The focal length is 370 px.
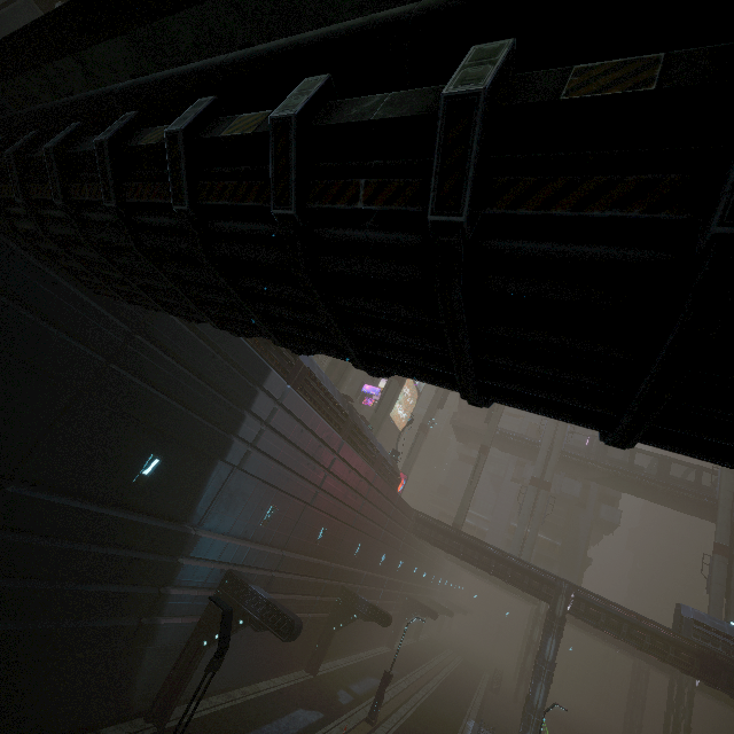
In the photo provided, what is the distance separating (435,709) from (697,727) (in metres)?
67.8

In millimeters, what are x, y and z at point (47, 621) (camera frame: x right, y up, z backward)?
(-8023, -6381, -9219)

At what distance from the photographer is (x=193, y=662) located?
12969 millimetres

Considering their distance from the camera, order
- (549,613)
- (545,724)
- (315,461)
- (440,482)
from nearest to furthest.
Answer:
1. (315,461)
2. (549,613)
3. (545,724)
4. (440,482)

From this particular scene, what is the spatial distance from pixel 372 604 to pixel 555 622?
1753 centimetres

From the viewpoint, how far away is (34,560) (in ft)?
28.0

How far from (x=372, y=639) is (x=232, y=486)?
27.9 m

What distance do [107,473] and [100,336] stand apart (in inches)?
146

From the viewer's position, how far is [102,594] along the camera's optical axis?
10125mm

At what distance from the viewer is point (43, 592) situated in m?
8.84

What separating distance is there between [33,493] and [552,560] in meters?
57.4

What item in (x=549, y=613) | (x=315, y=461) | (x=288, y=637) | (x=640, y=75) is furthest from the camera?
(x=549, y=613)

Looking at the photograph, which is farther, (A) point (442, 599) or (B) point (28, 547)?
(A) point (442, 599)

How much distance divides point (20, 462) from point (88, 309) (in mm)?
3697

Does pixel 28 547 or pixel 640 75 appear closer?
pixel 640 75

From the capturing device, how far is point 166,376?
10203 mm

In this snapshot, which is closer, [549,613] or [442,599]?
[549,613]

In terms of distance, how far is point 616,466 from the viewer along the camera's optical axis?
42.5 m

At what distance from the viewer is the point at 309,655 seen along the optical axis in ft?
74.0

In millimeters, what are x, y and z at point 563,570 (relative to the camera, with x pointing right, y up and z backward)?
(26093, -27006, -48688)

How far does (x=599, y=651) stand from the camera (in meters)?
67.8

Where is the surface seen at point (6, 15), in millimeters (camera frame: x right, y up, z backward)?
(-12523, 12205, -12742)

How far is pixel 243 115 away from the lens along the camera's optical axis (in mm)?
3244
